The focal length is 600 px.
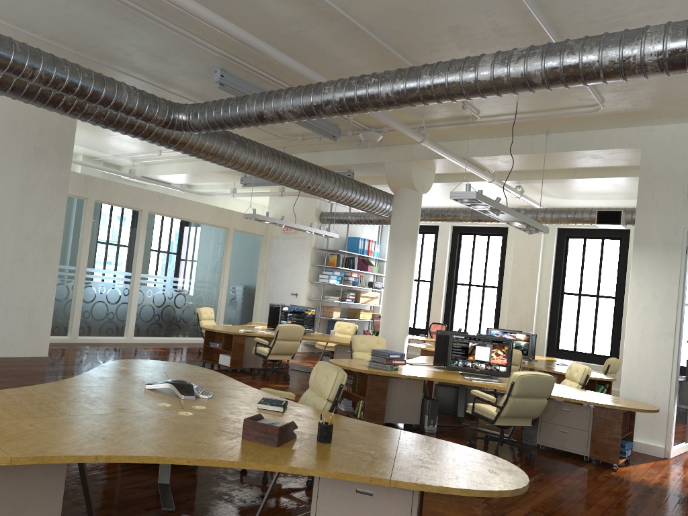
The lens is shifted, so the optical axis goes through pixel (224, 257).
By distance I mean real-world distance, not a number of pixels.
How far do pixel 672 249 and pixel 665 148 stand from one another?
1.38 metres

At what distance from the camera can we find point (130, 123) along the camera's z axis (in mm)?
7294

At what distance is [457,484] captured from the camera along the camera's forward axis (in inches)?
121

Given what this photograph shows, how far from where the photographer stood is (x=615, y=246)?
20.7m

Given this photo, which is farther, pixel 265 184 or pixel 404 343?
pixel 265 184

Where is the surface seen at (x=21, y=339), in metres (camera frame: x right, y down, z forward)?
(-3.37, 1.35, 9.88)

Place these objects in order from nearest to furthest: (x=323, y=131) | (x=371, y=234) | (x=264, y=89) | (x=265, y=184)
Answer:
(x=264, y=89) < (x=323, y=131) < (x=265, y=184) < (x=371, y=234)

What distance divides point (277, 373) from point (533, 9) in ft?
25.2

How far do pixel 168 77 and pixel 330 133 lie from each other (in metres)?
2.89

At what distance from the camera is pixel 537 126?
8839 millimetres

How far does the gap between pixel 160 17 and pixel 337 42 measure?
1986mm

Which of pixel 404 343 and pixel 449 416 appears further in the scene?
pixel 404 343

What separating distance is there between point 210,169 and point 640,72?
10472mm

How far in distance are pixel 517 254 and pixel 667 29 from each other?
12.6 m

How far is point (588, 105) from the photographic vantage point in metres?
7.75

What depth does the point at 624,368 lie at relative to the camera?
8138 mm

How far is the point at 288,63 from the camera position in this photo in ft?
21.0

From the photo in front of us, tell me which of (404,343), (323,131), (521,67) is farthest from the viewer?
(404,343)

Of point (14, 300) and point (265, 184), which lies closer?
point (14, 300)

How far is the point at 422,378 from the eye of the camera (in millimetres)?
7361

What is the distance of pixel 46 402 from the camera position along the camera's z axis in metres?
3.82

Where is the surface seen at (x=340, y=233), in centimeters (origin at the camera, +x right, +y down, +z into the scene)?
(326, -69, 1677)

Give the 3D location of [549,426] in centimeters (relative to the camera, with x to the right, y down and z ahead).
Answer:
(399, 207, 733)
